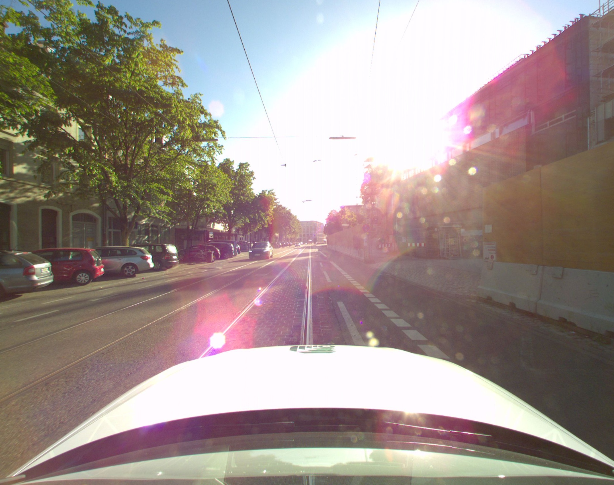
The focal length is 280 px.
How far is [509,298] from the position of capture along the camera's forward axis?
6320 millimetres

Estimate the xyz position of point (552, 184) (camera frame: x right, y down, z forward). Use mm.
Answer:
(4794, -1114, 5357)

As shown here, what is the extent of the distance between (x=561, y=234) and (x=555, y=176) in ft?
3.65

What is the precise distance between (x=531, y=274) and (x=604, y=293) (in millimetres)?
1531

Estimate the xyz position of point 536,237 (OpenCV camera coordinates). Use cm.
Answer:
(485, -11, 580)

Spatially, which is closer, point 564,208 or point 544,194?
point 564,208

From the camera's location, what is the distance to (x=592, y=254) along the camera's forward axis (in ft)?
15.1

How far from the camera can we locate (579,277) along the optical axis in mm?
4819

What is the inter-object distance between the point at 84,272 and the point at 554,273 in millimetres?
14997

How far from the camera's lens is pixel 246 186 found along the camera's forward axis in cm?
3170

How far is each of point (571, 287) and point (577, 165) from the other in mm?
2148

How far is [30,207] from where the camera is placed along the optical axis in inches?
589

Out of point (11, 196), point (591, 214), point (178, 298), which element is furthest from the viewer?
point (11, 196)

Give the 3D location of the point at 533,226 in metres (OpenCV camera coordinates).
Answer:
(4.84, -0.34, 5.87)

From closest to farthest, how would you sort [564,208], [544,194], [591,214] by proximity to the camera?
[591,214], [564,208], [544,194]

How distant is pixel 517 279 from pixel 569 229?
1.64m

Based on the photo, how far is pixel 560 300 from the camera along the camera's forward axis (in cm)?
514

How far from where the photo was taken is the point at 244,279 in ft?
36.8

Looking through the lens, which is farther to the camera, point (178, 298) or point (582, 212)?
point (178, 298)

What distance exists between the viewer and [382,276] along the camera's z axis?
12575mm

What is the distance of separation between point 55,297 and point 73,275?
10.1ft

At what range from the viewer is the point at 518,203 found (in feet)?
20.6

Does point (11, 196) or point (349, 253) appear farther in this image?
point (349, 253)
